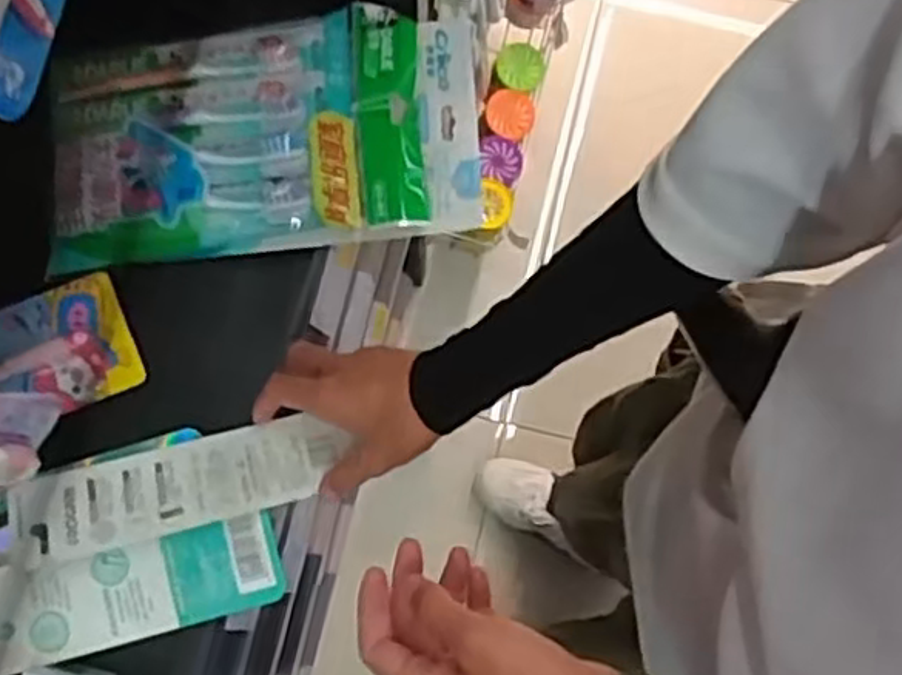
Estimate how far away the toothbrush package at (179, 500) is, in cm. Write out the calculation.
Endpoints: (16, 526), (347, 445)
Real span ≈ 22.7 cm
Span in the image = √((347 - 16)² + (526 - 445)²) = 341 px
Focal length ≈ 960 px
Depth = focal length · real span / span in the image = 960 · 22.7 / 341 = 63.9 cm
